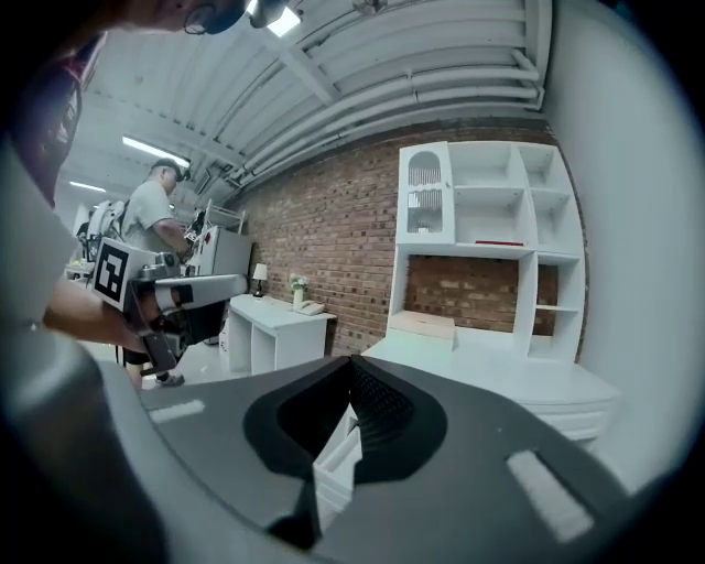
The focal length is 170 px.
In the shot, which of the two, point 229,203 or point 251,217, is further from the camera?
point 229,203

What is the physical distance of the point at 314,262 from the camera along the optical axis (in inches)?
63.49

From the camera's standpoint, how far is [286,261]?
72.19 inches

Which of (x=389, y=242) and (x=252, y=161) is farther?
(x=252, y=161)

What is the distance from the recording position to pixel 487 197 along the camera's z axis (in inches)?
29.07

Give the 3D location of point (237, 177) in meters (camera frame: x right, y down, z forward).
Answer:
(-1.984, -1.718, 2.283)

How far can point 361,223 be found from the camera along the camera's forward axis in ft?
4.52

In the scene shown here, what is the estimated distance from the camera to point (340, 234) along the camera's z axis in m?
1.48

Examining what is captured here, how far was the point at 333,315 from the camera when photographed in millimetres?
1396

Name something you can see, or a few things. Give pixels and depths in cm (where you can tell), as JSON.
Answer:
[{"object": "desk", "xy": [270, 320], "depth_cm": 100.3}, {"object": "person", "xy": [150, 219]}]

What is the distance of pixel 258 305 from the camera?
1.36 meters

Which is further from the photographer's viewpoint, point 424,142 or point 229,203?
point 229,203

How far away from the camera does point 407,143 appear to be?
121.8 cm

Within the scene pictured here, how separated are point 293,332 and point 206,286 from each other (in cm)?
96.6

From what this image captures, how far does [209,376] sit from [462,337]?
2.04m

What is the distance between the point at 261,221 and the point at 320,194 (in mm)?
1158

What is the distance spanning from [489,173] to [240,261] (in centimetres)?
283.4

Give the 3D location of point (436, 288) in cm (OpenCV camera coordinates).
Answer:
(56.5, 7.3, 103.8)
